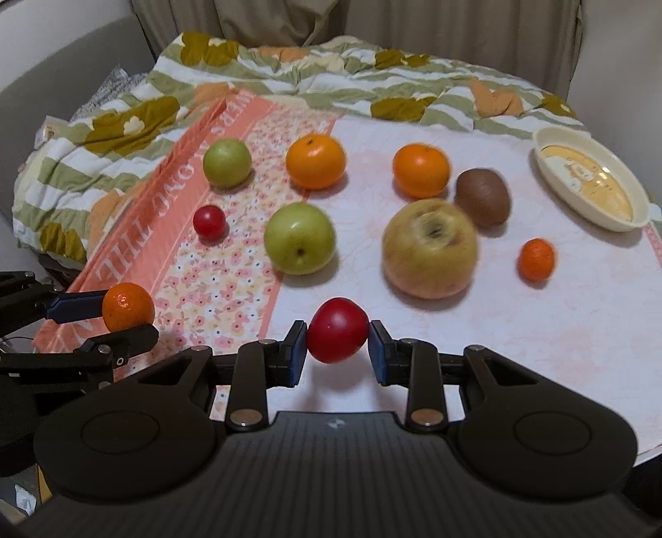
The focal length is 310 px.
- How distant is the mandarin at (127, 307) from the kiwi at (481, 191) (inches)?
- 11.1 inches
- Say the depth of the cream oval dish at (591, 180). Use inches.
- 12.1 inches
- For the log: distance between the big yellowish apple at (428, 240) and the red tomato at (339, 327) (inches)?
- 3.6 inches
- How wide is the red tomato at (339, 327) where the fingers would close on it (inches)?
- 1.0 inches
